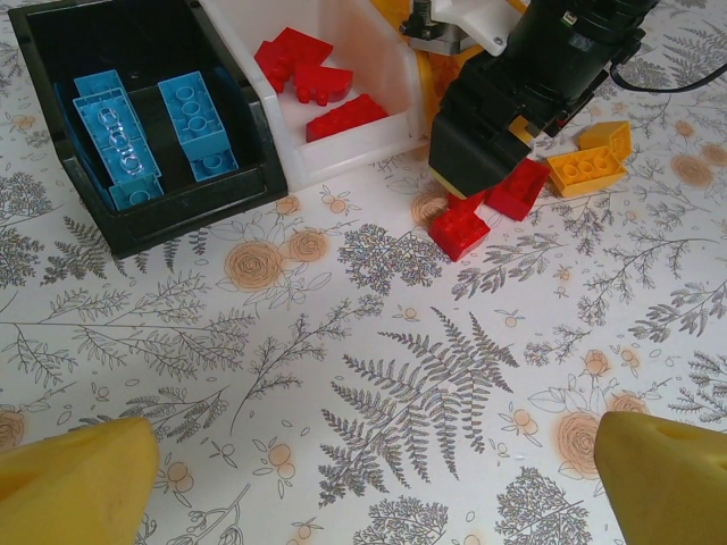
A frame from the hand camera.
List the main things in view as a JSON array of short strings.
["black bin", "white bin", "blue bricks", "red bricks", "yellow bricks", "dark robot gripper", "yellow gripper fingertips", "floral table covering"]
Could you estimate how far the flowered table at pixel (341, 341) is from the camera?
about 0.298 metres
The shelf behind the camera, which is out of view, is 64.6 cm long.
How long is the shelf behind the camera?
The shelf behind the camera is 64.6 cm long.
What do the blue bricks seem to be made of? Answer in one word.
Plastic
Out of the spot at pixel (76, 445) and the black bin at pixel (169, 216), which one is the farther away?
the black bin at pixel (169, 216)
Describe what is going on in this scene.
Toy bricks in blue, red and yellow lie in bins and loose on a surface covered with a flower and fern pattern. A dark robot arm or gripper reaches in from the top right, over some red bricks. Two yellow fingertips show at the bottom corners of the view.
